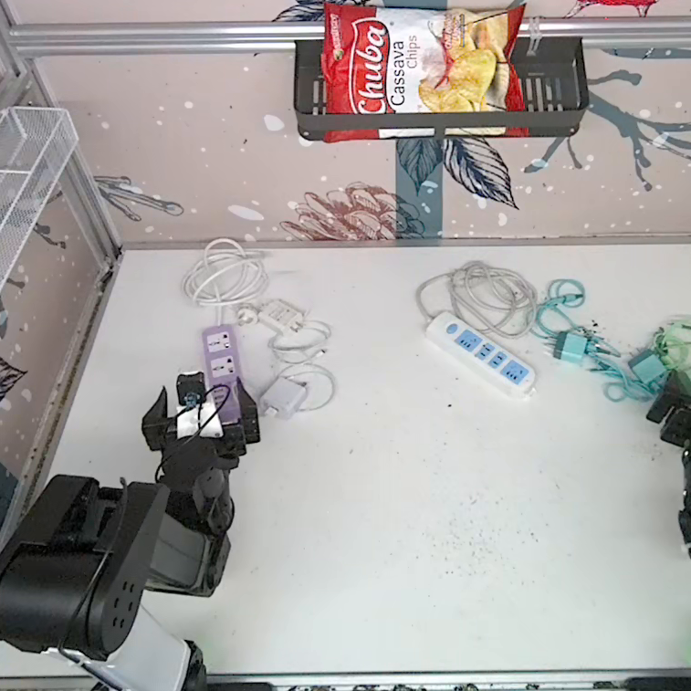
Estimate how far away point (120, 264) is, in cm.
123.9
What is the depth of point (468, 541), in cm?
88.1
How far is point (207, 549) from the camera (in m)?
0.688
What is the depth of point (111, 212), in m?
1.239
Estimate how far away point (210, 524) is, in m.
0.715
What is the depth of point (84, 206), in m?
1.189
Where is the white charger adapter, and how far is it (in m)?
(282, 311), 1.111 m
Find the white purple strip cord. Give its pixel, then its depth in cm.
(233, 276), 118.7 cm
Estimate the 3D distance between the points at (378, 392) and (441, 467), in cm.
15.5
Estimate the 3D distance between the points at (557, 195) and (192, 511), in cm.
85.4
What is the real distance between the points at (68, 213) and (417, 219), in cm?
63.0
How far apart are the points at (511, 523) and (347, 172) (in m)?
0.656
